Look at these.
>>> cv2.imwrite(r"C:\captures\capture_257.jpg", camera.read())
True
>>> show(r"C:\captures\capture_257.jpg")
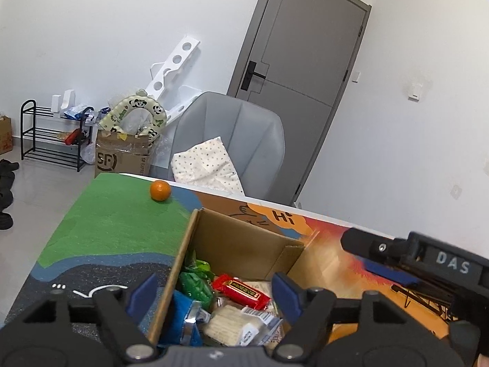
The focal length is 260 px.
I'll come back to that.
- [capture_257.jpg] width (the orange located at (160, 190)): 1.7 in
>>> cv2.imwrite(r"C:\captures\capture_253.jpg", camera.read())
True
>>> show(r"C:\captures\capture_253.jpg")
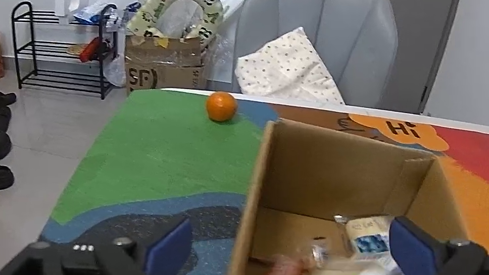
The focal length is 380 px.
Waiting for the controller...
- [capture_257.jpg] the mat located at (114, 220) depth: 16.3 in
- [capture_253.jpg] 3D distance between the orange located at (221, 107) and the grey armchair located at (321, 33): 27.8 in
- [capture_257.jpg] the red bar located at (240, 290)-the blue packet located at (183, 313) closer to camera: the blue packet
